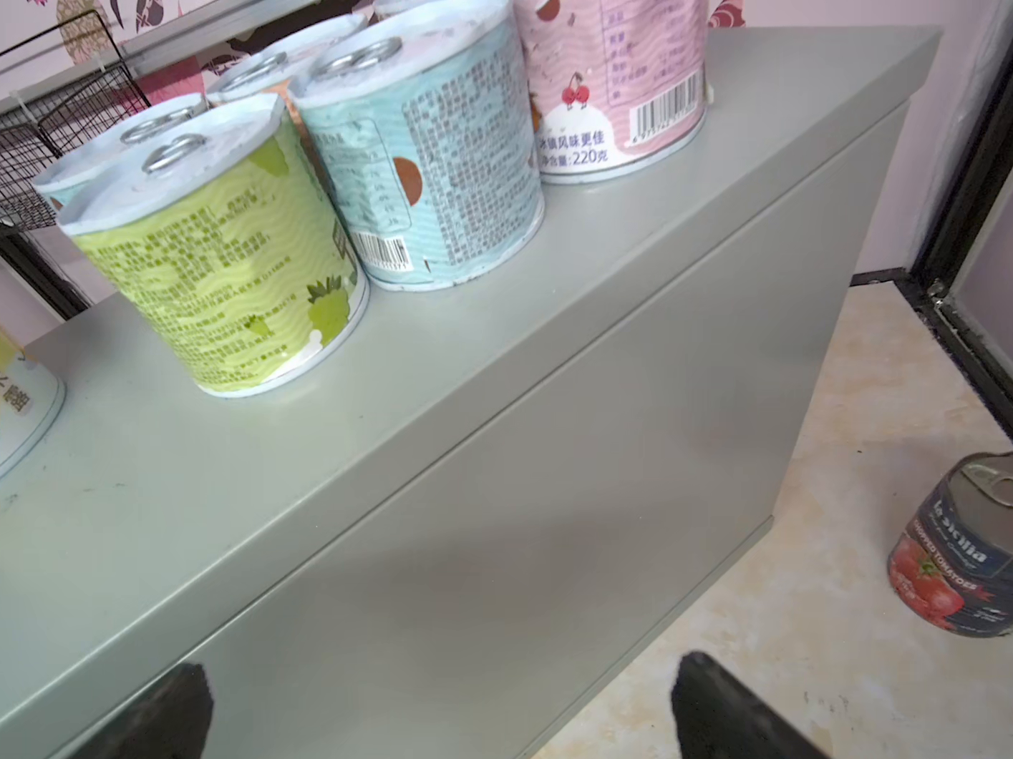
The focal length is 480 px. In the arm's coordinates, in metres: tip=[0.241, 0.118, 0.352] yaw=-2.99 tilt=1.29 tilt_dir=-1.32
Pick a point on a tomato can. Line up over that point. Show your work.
Tomato can: at (1007, 542)
Where the gripper would land: (433, 681)
Error right in the image: about 0.268 m
Error up in the image: about 0.112 m
Image right, in the arm's axes = (cos(yaw), sin(yaw)) = (cos(-2.99), sin(-2.99)) = (-0.989, -0.151)
Image up, in the arm's axes = (-sin(yaw), cos(yaw)) = (0.151, -0.989)
Move = error right * image right + error up * image up = 0.268 * (-0.989, -0.151) + 0.112 * (0.151, -0.989) = (-0.248, -0.151) m
Goal = tip + move = (0.241, 0.118) + (-0.248, -0.151) = (-0.007, -0.033) m
Length of the move = sqrt((-0.248)^2 + (-0.151)^2) = 0.290 m
Lined up already (within 0.02 m)? 0.290 >= 0.02, so no
